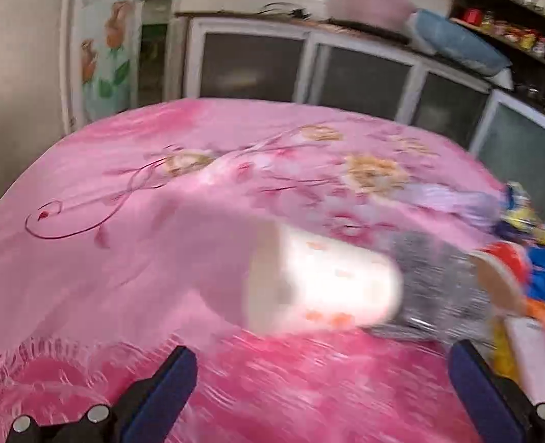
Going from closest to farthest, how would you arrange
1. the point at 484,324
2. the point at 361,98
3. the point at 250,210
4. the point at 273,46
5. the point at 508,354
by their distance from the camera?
the point at 508,354 < the point at 484,324 < the point at 250,210 < the point at 273,46 < the point at 361,98

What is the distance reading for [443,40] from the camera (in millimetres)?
1116

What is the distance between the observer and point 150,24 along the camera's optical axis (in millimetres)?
1822

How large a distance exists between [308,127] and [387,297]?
16.05 inches

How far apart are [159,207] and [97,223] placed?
6.5 centimetres

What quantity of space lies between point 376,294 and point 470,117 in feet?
5.198

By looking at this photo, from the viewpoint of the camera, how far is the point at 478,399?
69 millimetres

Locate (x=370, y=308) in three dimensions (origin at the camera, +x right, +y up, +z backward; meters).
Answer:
(0.060, -0.054, -0.182)

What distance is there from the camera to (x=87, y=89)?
159.8 cm

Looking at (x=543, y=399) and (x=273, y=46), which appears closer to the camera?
(x=543, y=399)

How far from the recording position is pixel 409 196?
1.202ft

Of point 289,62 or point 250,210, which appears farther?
point 289,62

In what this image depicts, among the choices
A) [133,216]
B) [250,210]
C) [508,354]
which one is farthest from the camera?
[250,210]

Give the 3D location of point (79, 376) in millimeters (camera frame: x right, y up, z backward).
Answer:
(-125, -89, -151)

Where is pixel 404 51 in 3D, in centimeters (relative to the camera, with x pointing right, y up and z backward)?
(50.0, 71.1, -106.3)

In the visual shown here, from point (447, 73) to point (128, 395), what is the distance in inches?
59.86

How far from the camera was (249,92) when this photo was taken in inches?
44.83

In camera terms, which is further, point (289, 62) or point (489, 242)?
point (289, 62)

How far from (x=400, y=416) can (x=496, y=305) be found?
0.123 m

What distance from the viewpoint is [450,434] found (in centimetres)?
14.4

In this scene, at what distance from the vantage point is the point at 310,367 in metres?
0.187

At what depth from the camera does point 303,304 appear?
163mm

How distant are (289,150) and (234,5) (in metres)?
1.372
